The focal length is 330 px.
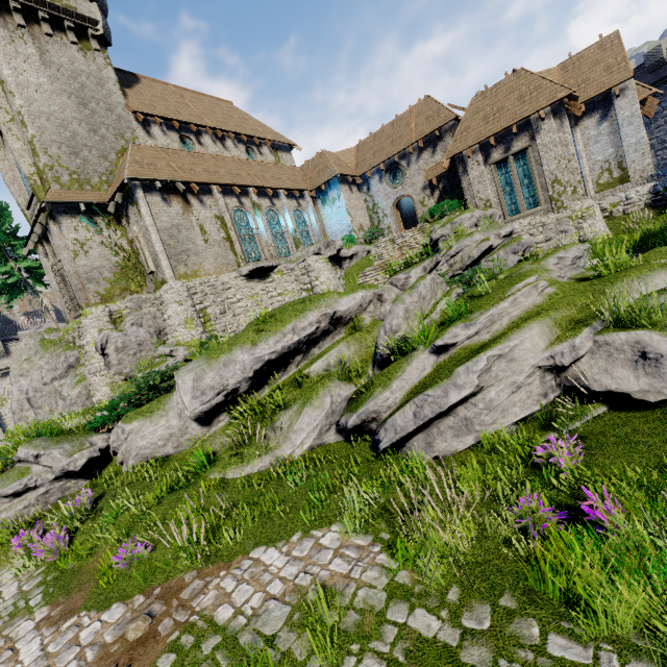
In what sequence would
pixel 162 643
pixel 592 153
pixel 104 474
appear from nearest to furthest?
1. pixel 162 643
2. pixel 104 474
3. pixel 592 153

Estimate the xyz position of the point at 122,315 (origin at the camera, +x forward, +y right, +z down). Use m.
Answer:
(18.75, -11.87, -1.03)

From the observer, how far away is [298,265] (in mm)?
21062

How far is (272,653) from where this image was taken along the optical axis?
12.1ft

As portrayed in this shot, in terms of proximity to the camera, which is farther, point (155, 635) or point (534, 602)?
point (155, 635)

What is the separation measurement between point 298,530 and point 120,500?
479cm

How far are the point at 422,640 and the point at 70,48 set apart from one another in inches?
1203

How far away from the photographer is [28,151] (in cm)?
1814

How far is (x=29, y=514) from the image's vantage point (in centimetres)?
922

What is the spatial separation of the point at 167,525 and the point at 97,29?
2869cm

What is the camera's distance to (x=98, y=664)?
14.9ft

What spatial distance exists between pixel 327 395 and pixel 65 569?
264 inches

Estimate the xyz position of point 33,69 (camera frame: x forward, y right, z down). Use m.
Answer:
(18.14, -16.30, -14.37)

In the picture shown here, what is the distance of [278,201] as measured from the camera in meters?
26.1

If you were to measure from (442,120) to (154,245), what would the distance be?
21342 mm

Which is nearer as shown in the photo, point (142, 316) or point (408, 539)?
point (408, 539)

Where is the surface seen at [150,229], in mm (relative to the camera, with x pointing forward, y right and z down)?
(18266, -10018, -5679)

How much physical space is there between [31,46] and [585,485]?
30095 mm

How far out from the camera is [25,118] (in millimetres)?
17516

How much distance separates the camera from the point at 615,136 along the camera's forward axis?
19.2 m

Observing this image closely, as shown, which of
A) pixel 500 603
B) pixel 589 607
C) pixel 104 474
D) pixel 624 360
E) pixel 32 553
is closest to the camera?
pixel 589 607

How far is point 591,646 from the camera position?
3008mm

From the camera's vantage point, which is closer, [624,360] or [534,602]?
[534,602]
